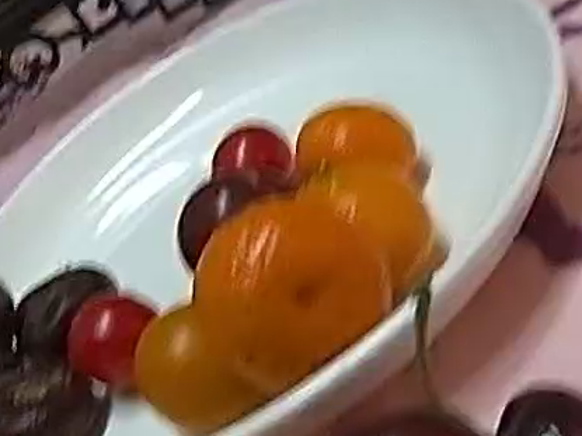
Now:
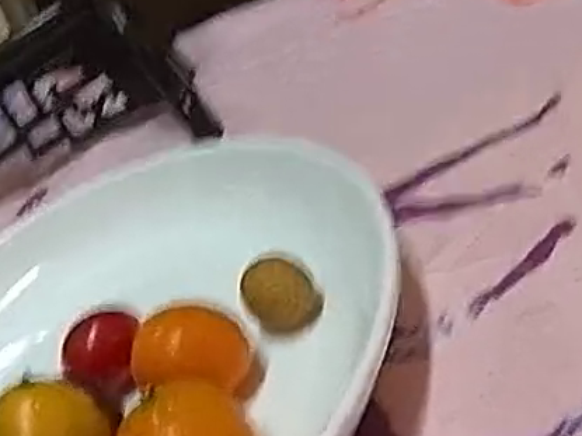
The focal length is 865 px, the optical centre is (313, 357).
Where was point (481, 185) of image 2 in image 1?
out of view
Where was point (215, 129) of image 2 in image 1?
out of view
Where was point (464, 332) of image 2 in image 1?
out of view
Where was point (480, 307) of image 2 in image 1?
out of view
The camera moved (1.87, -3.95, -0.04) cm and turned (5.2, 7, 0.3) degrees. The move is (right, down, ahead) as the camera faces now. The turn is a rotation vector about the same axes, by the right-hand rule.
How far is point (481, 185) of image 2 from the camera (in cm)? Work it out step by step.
Same point in image 1: out of view, so can't triangulate
Depth ≈ 30.7 cm
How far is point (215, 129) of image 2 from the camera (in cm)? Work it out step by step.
Same point in image 1: out of view, so can't triangulate
Depth ≈ 45.2 cm
